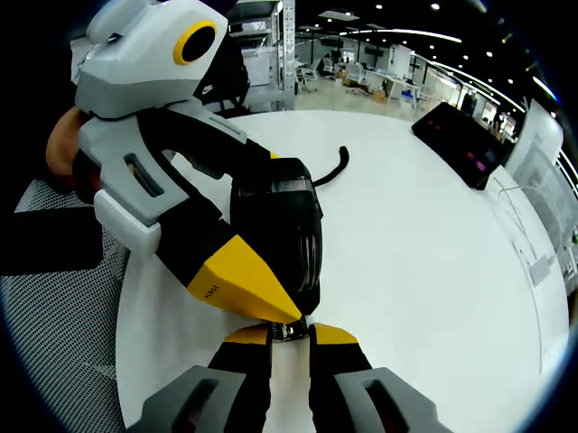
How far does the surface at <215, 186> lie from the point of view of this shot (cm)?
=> 23.1
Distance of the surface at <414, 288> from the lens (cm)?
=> 13.9
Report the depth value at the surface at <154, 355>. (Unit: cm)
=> 10.2
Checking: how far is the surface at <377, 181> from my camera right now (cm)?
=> 22.3
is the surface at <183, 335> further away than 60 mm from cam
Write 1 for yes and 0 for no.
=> 1
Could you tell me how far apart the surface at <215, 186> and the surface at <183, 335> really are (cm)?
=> 18.0
